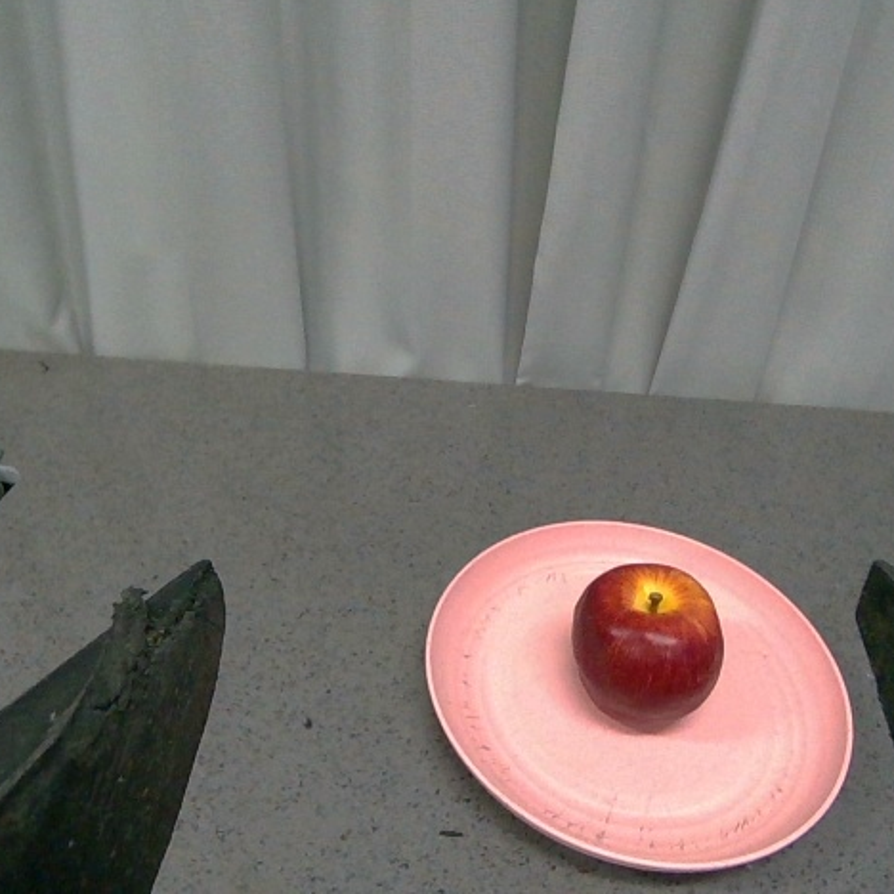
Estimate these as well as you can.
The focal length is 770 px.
To move the apple to the centre of the picture, should it be slid right or left?
=> Left.
If this photo were flipped top to bottom, which half would the apple appear in, left or right?
=> Right.
